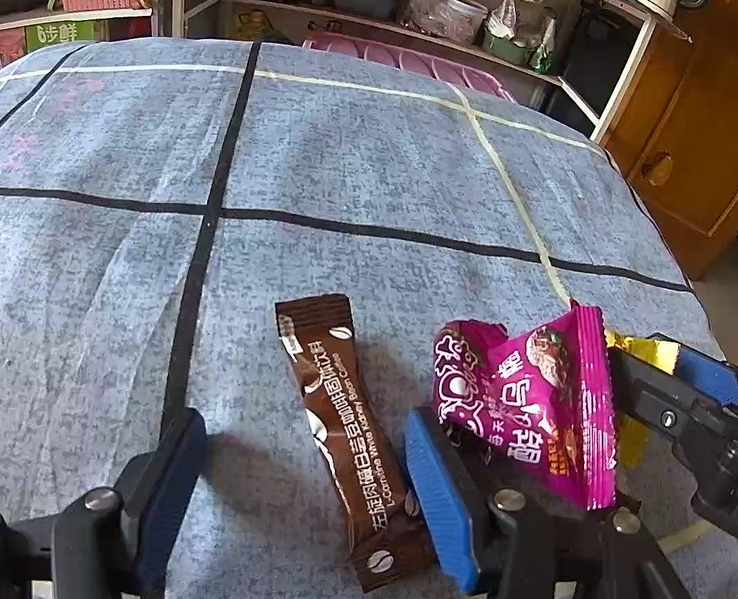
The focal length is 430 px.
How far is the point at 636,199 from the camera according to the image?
1.034ft

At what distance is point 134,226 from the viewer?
154mm

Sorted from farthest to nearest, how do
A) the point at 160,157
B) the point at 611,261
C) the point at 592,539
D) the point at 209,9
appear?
the point at 209,9, the point at 611,261, the point at 160,157, the point at 592,539

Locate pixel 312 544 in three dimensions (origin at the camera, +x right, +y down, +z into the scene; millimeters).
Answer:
(-13, 68, 103)

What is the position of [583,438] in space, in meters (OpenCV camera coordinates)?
(0.063, 0.038, 0.106)

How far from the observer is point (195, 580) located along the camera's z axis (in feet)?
0.285

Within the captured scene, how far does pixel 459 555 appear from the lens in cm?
7.0

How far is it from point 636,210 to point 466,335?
0.885 feet

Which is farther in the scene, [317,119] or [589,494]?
[317,119]

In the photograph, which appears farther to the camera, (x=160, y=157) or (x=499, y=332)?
(x=160, y=157)

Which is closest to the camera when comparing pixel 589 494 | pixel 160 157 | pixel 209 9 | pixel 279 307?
pixel 589 494

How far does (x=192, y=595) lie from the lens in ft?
0.276

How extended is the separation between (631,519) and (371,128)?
0.243 m

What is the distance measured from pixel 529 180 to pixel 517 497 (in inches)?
9.26

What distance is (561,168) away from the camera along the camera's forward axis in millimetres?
290

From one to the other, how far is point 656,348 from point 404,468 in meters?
0.113

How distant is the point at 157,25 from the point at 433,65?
2.184ft

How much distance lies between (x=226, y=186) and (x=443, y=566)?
0.569 feet

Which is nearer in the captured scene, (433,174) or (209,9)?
(433,174)

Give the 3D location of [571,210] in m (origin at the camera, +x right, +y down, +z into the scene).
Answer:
(0.135, -0.058, 0.254)

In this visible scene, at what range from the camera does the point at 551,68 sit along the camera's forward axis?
3.393ft

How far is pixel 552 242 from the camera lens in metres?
0.225

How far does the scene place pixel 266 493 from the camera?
10.8 cm
